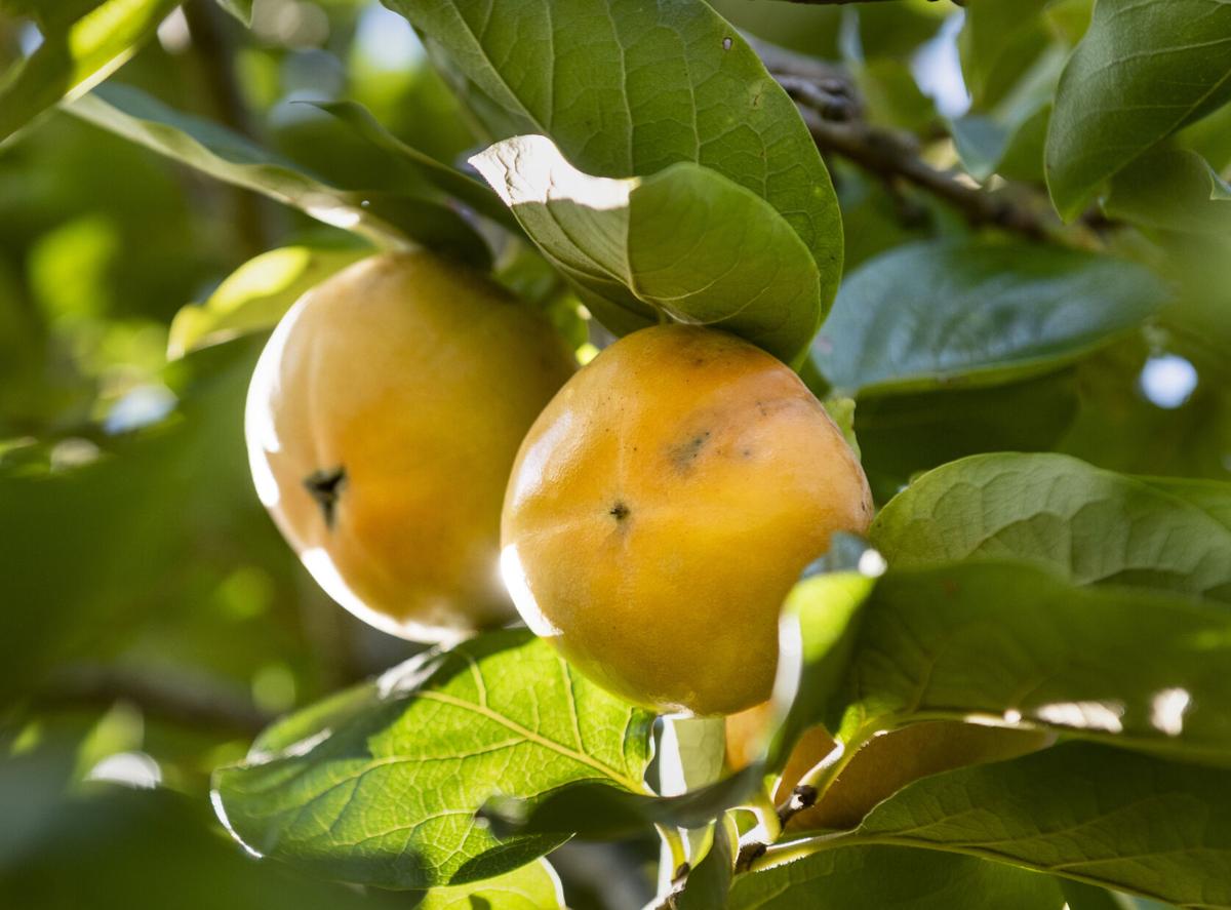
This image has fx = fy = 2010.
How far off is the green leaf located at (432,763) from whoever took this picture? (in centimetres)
36.2
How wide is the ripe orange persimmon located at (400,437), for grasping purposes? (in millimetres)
69
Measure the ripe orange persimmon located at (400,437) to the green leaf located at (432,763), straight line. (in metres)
0.059
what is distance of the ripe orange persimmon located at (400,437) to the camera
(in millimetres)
364
